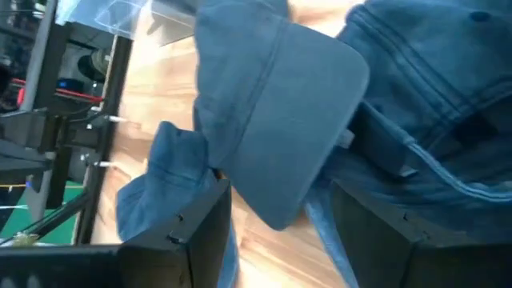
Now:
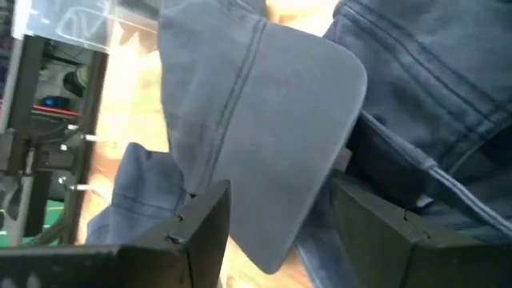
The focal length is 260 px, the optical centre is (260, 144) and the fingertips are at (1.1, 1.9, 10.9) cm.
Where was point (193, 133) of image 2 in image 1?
[224, 113]
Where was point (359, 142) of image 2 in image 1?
[360, 123]
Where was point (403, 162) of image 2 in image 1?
[393, 142]
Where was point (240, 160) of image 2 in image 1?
[261, 137]
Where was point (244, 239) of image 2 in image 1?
[255, 202]
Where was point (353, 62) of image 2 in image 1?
[359, 61]
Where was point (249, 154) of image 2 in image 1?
[269, 132]
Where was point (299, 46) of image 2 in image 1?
[317, 46]
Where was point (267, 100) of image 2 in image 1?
[289, 88]
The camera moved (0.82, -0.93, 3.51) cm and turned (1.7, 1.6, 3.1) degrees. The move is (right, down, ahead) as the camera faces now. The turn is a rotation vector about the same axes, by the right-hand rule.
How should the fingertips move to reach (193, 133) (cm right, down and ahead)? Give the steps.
Match in image 1: (224, 113)
Lens distortion: small
Without the rotation = (224, 113) rotated by (-1.7, -1.6, -3.1) degrees = (215, 123)
Disparity in x = 215 - 193 = 22 px
Pixels from centre = 215 - 260 = -45 px
Depth = (focal length × move right - pixels from centre × move ahead) / disparity = (260 × 0.82 - (-45) × 3.51) / 22 = (213.2 - (-157.95)) / 22 = 371.15 / 22 = 16.9 cm
Right of the camera = (x - centre x) × depth / focal length = (193 - 260) × 16.9 / 260 = -4.4 cm
Down from the camera = (y - centre y) × depth / focal length = (133 - 144) × 16.9 / 260 = -0.7 cm
Offset = (right, down, depth) - fingertips = (-4.4, -0.7, 16.9) - (1.1, 1.9, 10.9) = (-5.5, -2.6, 6.0) cm
Is that point where the fingertips would close? no
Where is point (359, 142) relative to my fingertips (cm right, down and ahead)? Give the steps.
Match in image 1: (360, 123)
Lens distortion: small
Without the rotation = (360, 123) rotated by (-1.7, -1.6, -3.1) degrees = (350, 126)
Disparity in y = 126 - 142 = -16 px
Pixels from centre = 126 - 144 = -18 px
Depth = (focal length × move down - pixels from centre × move ahead) / disparity = (260 × (-0.93) - (-18) × 3.51) / (-16) = (-241.8 - (-63.18)) / (-16) = -178.62 / (-16) = 11.2 cm
Right of the camera = (x - centre x) × depth / focal length = (359 - 260) × 11.2 / 260 = 4.3 cm
Down from the camera = (y - centre y) × depth / focal length = (142 - 144) × 11.2 / 260 = -0.1 cm
Offset = (right, down, depth) - fingertips = (4.3, -0.1, 11.2) - (1.1, 1.9, 10.9) = (3.2, -2.0, 0.3) cm
Is that point where the fingertips would close? maybe
